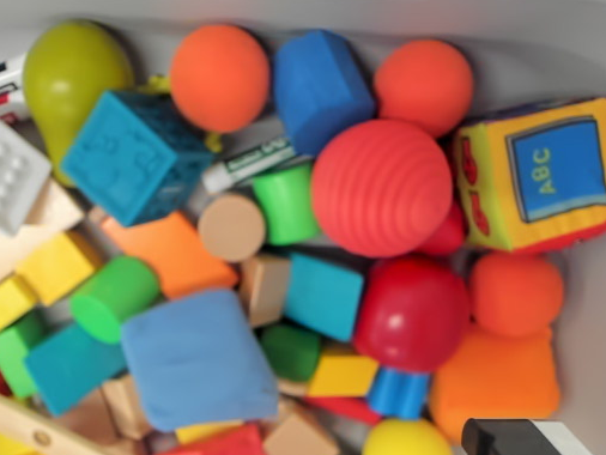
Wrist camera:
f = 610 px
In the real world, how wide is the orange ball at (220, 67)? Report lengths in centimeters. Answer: Around 5.8 cm, I'd say.
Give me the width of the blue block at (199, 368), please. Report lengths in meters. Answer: Somewhere near 0.075 m.
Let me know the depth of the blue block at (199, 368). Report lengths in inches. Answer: 13.8 in, roughly.
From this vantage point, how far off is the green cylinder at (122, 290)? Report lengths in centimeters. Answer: Roughly 38.8 cm from the viewpoint.
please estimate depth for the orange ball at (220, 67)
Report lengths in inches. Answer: 13.3 in from the camera.
